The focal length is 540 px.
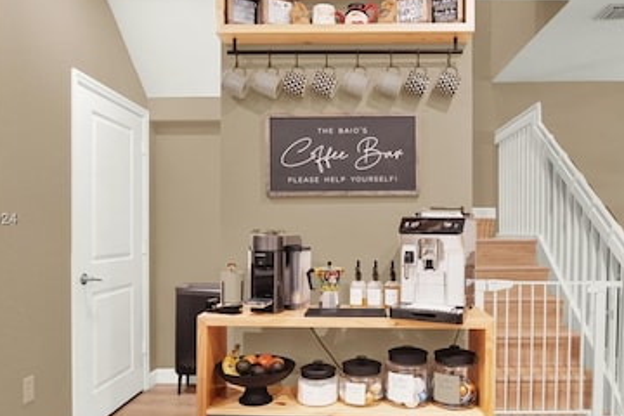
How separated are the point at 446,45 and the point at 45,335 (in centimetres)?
243

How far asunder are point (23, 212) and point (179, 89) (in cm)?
175

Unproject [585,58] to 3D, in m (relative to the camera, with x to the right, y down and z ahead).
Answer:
(2.48, -1.36, 4.74)

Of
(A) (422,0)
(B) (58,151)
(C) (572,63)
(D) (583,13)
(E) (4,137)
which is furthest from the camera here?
(C) (572,63)

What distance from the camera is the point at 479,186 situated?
549cm

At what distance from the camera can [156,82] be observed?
4.08 meters

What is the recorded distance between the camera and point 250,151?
2.39m

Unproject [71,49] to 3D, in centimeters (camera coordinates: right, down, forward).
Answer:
(-134, -89, 315)

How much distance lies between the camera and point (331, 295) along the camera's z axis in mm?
2078

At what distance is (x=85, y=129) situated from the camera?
10.8 ft

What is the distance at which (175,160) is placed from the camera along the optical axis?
4.23 metres

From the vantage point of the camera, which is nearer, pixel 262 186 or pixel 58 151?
pixel 262 186

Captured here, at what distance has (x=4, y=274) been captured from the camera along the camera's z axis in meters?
2.52

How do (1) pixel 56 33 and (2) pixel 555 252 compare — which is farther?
(2) pixel 555 252

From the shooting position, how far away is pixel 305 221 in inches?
93.2

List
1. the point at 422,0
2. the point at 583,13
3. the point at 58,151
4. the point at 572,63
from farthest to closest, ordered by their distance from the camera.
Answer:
the point at 572,63, the point at 583,13, the point at 58,151, the point at 422,0

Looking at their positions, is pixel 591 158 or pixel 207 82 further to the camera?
pixel 591 158

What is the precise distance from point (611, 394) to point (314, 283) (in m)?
2.06

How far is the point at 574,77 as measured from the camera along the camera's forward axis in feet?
17.5

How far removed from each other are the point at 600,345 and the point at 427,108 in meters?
1.73

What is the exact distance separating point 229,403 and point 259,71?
136 centimetres

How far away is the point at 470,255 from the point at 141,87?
300cm

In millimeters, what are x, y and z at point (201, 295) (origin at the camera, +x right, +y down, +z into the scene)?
(-759, 614, 3802)
